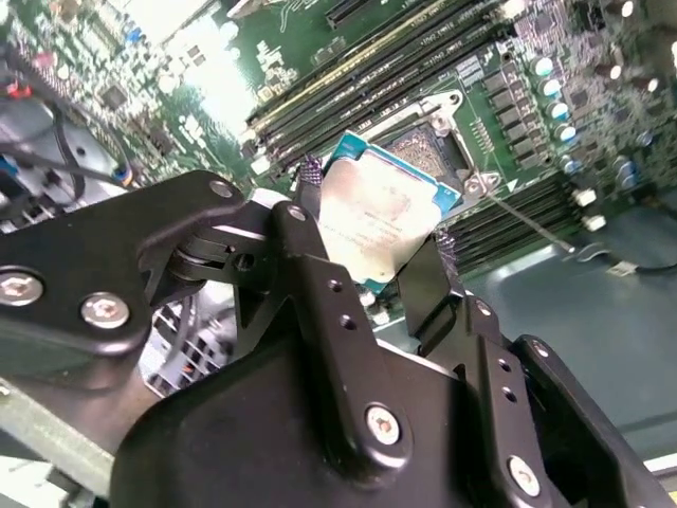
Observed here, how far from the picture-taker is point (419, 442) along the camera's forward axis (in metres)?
0.070

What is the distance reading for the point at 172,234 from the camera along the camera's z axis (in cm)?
8.5

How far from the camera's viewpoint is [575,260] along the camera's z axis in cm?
25.9

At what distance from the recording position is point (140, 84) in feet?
0.763

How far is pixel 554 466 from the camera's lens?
0.303ft

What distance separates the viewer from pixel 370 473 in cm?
5.7

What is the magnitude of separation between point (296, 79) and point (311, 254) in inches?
6.37

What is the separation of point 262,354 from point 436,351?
2.37 inches

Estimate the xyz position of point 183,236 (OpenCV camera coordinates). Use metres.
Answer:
(-0.033, -0.003, 0.090)

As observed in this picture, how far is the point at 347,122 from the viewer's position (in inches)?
9.30

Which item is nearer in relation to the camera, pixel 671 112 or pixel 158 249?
pixel 158 249

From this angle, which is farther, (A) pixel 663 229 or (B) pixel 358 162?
(A) pixel 663 229

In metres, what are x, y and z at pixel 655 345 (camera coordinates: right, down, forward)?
(0.150, 0.044, 0.195)

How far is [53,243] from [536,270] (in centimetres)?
27.1

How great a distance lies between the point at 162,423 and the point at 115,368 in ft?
0.036

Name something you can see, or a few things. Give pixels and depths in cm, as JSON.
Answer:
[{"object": "thin metal lever", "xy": [542, 230], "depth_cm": 26.4}, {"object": "cpu", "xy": [381, 212], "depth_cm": 14.4}]

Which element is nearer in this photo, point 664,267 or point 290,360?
point 290,360

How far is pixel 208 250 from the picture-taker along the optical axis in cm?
10.0
